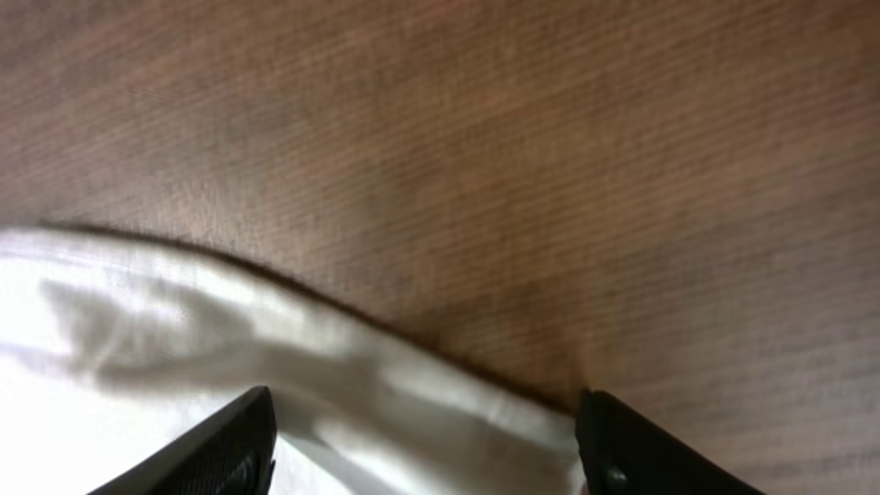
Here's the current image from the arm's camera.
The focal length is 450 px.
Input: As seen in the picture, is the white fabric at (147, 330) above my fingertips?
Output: yes
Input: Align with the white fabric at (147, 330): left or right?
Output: left
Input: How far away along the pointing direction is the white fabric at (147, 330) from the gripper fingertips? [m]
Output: 0.029 meters
